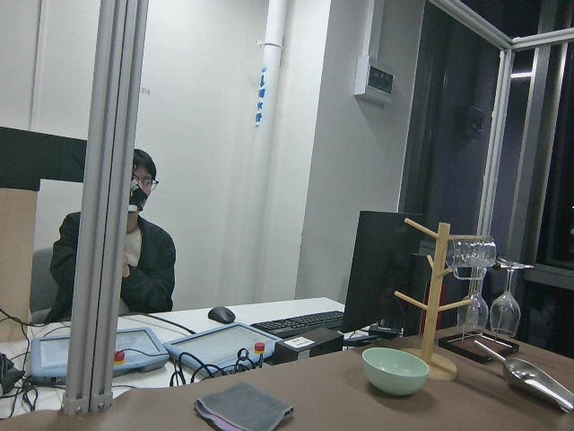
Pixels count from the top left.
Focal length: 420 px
[INFO] point (337, 189) depth: 8.9 ft.
[INFO] point (355, 285) observed depth: 3.5 ft.
[INFO] point (333, 200) depth value: 8.9 ft.
[INFO] point (355, 285) → point (175, 313) length: 2.2 ft.
[INFO] point (175, 313) vs point (47, 25) nearer: Point (175, 313).
